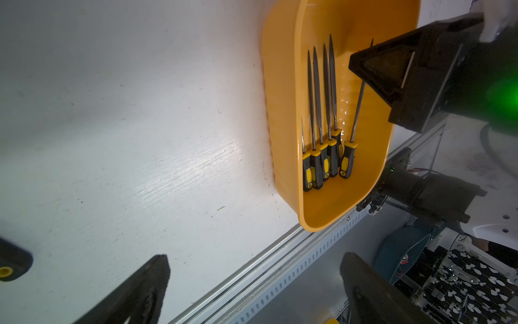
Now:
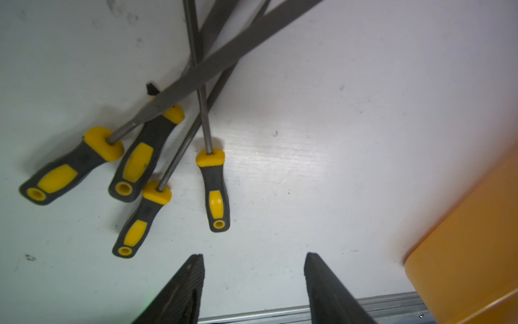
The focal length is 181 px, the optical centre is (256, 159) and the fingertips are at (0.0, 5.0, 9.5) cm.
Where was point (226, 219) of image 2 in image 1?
[14, 263]
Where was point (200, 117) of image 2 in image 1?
out of view
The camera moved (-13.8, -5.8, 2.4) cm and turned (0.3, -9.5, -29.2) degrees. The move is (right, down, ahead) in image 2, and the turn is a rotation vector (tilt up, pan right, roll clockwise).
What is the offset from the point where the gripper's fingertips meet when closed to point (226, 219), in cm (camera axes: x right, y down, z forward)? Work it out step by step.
Same point in image 1: (14, 263)
Lens distortion: small
Corrected for the turn = (14, 263) rotated by (-0.3, 9.5, 29.2) degrees = (67, 144)
Parallax in x = 67 − 226 = -159 px
Pixels from centre = 67 − 256 = -189 px
Depth = (focal length × move right − pixels from centre × move ahead) ÷ parallax = (181 × (-13.8) − (-189) × 2.4) ÷ (-159) = (-2497.8 − (-453.6)) ÷ (-159) = -2044.2 ÷ (-159) = 12.9 cm
Right of the camera ≈ -2.1 cm
Down from the camera ≈ 4.0 cm
Offset = (right, down, depth) − fingertips = (-2.1, 4.0, 12.9) − (0.0, 5.0, 9.5) = (-2.1, -1.0, 3.4) cm
Would the fingertips close on that exact spot? no
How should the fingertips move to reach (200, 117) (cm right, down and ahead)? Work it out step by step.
Same point in image 1: out of view, so can't triangulate
Depth by eye ≈ 10.0 cm
Right of the camera = (x − centre x) × depth ÷ focal length = (200 − 256) × 10.0 ÷ 181 = -3.1 cm
Down from the camera = (y − centre y) × depth ÷ focal length = (117 − 159) × 10.0 ÷ 181 = -2.3 cm
Offset = (right, down, depth) − fingertips = (-3.1, -2.3, 10.0) − (0.0, 5.0, 9.5) = (-3.1, -7.3, 0.5) cm
Would the fingertips close on that exact spot? no
